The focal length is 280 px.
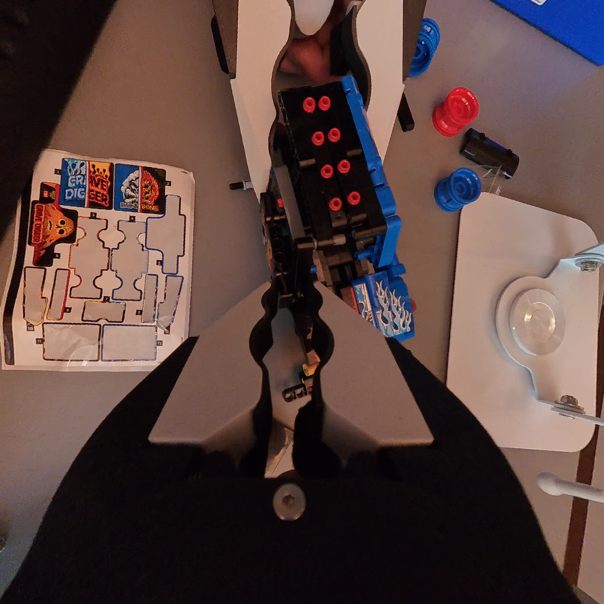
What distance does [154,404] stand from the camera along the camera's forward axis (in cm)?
6.9

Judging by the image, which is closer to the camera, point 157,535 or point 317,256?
point 157,535

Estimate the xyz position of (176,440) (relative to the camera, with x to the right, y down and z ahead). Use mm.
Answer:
(-29, 32, 61)

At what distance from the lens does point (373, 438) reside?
0.063m

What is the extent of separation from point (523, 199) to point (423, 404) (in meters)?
0.309

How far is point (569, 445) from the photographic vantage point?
26.4 centimetres

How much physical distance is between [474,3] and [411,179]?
0.674 ft

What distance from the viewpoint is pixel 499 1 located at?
0.967 ft

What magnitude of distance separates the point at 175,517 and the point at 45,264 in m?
0.204

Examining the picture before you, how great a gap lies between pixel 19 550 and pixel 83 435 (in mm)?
70

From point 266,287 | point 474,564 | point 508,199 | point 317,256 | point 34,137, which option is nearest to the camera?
point 474,564

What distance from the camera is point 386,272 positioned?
0.156 meters

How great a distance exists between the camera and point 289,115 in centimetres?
13.7

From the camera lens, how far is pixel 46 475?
0.536ft

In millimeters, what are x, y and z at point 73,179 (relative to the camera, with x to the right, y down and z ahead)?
(-154, -82, 185)

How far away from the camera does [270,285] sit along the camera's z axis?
0.124 metres

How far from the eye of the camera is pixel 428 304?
0.807 ft

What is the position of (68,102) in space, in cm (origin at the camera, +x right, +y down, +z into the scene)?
(-16.0, -13.6, 18.8)

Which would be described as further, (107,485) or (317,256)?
(317,256)

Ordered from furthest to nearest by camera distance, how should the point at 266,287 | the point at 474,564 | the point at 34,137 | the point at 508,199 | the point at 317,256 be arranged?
1. the point at 508,199
2. the point at 34,137
3. the point at 317,256
4. the point at 266,287
5. the point at 474,564

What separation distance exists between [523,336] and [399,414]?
9.90 inches

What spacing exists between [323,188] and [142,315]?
14.4 centimetres

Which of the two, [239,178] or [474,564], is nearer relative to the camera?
[474,564]
